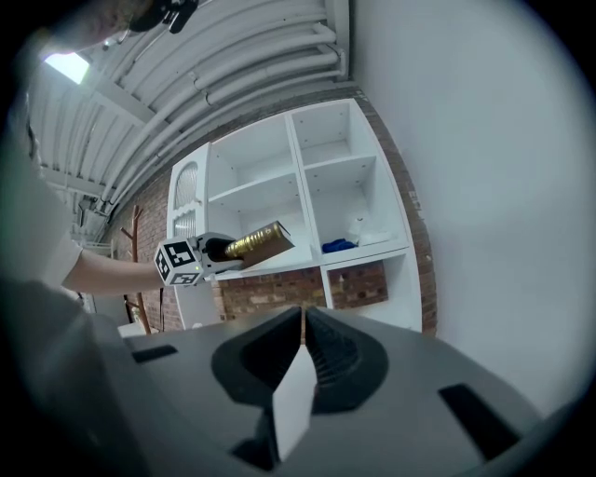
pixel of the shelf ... <270, 191>
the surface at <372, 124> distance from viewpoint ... 73.0 cm.
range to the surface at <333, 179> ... 53.3 cm.
